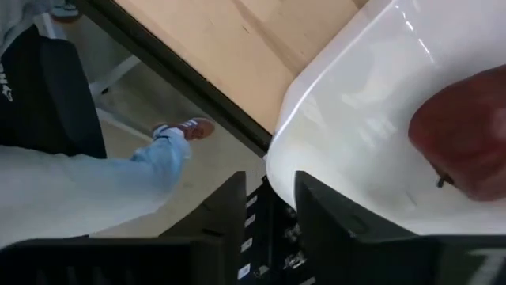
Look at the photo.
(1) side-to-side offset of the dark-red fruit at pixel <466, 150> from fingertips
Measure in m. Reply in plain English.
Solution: The side-to-side move that centers the gripper on the dark-red fruit at pixel <466, 150> is 0.110 m right.
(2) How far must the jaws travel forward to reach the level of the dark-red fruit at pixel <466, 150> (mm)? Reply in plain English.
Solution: Along the gripper's pointing direction, the dark-red fruit at pixel <466, 150> lies ahead of the fingertips by 37 mm.
